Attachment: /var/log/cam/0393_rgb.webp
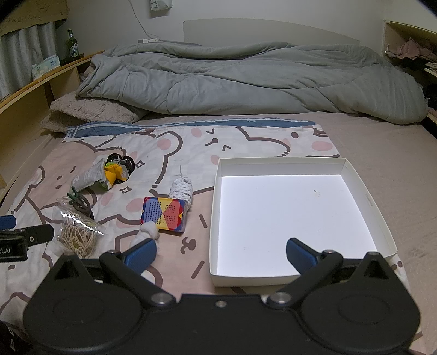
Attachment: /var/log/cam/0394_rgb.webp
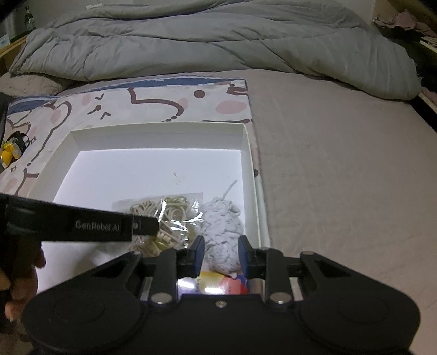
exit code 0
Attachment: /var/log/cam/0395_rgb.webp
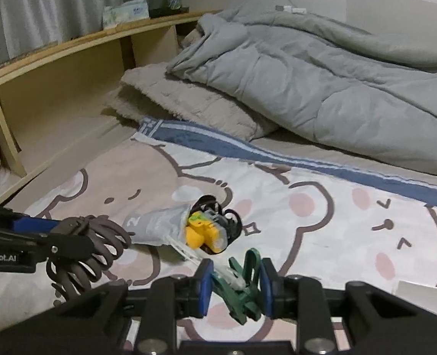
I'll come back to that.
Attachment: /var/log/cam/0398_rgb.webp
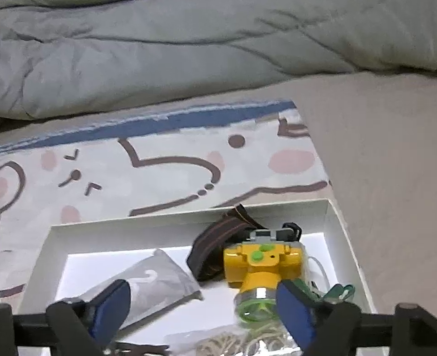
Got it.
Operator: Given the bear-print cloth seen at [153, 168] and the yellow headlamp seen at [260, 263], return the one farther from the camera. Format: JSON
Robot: {"estimate": "bear-print cloth"}
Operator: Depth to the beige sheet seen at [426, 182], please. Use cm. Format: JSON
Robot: {"estimate_cm": 42.9}
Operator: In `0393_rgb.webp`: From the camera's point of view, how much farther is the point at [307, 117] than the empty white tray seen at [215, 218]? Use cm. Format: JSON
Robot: {"estimate_cm": 37.5}
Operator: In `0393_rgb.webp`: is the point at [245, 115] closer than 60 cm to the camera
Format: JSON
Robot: {"estimate": false}
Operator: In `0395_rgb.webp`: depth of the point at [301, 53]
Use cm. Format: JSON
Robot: {"estimate_cm": 71.8}
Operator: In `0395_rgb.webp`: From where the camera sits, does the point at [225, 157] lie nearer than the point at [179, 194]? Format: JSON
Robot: {"estimate": false}
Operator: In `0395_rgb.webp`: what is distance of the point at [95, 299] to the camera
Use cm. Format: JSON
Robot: {"estimate_cm": 7.8}
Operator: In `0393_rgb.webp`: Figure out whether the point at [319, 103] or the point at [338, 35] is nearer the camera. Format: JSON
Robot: {"estimate": "point at [319, 103]"}
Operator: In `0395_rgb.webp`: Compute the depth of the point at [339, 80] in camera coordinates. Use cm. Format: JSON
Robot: {"estimate_cm": 66.6}
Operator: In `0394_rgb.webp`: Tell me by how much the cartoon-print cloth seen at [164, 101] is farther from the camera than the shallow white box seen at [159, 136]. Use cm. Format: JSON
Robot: {"estimate_cm": 10.5}
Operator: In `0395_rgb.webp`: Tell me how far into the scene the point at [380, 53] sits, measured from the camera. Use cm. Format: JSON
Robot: {"estimate_cm": 71.7}
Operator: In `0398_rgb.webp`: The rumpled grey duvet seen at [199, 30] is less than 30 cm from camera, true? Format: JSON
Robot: {"estimate": false}
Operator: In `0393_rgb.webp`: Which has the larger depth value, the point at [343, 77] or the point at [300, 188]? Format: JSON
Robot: {"estimate": "point at [343, 77]"}
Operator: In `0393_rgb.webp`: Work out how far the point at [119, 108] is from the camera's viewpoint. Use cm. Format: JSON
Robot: {"estimate_cm": 70.0}
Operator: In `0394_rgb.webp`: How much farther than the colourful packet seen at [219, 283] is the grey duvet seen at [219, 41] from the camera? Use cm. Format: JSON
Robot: {"estimate_cm": 34.0}
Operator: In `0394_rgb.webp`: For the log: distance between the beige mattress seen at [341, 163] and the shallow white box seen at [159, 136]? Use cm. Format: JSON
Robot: {"estimate_cm": 33.3}
